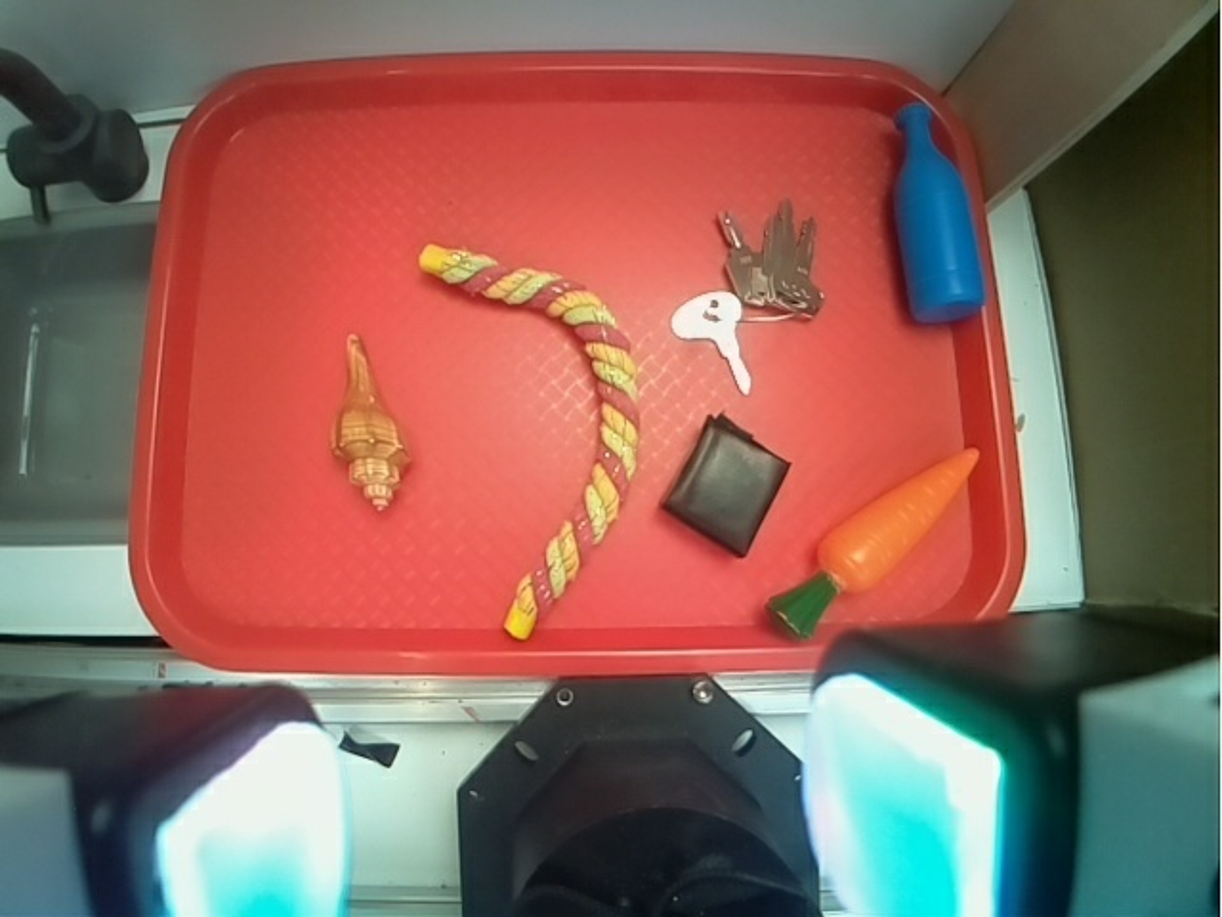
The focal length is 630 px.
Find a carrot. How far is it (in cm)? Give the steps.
Location: (883, 541)
Edges: (858, 513), (900, 559)
Size in the image = √((900 - 858)² + (559 - 513)²) = 62 px
Real size ≈ 2.7 cm
Depth = focal length × real size / size in the image = 630 × 2.7 / 62 = 27.4 cm
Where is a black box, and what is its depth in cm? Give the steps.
Location: (726, 484)
Edges: (701, 533), (751, 439)
Size in the image = √((751 - 701)² + (533 - 439)²) = 106 px
Real size ≈ 4.7 cm
Depth = focal length × real size / size in the image = 630 × 4.7 / 106 = 27.9 cm
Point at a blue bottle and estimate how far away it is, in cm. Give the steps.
Location: (934, 218)
Edges: (896, 218), (970, 207)
Size in the image = √((970 - 896)² + (218 - 207)²) = 75 px
Real size ≈ 3.5 cm
Depth = focal length × real size / size in the image = 630 × 3.5 / 75 = 29.4 cm
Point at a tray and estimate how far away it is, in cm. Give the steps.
Location: (573, 640)
Edges: (144, 365), (1005, 365)
Size in the image = 1005 - 144 = 861 px
Real size ≈ 40.6 cm
Depth = focal length × real size / size in the image = 630 × 40.6 / 861 = 29.7 cm
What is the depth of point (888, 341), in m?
0.306
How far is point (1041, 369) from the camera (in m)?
0.324
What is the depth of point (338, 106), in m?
0.311
